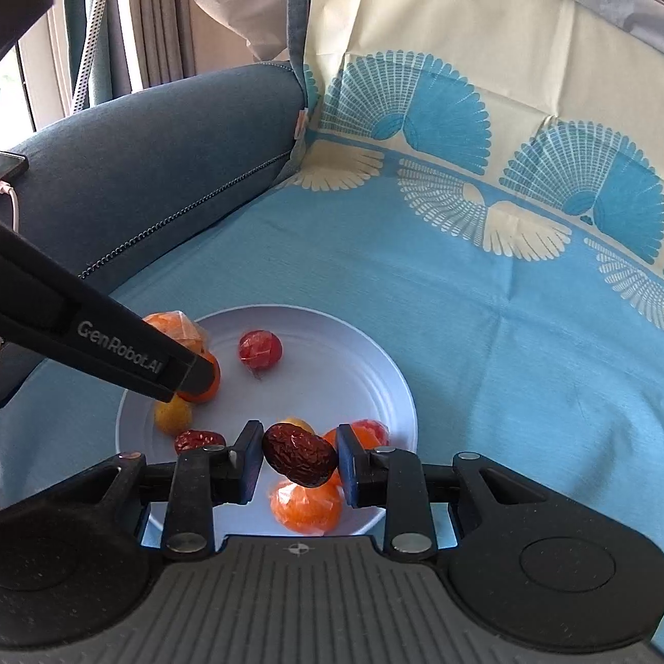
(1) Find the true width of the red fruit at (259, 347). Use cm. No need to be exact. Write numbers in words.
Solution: three centimetres
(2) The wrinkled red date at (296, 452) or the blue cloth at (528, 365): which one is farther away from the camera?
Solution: the blue cloth
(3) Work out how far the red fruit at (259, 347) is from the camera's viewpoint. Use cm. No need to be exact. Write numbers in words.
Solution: twenty-seven centimetres
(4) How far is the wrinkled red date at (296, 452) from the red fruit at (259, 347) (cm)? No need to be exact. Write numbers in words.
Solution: fifteen centimetres
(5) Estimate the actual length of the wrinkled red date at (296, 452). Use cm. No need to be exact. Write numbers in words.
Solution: three centimetres
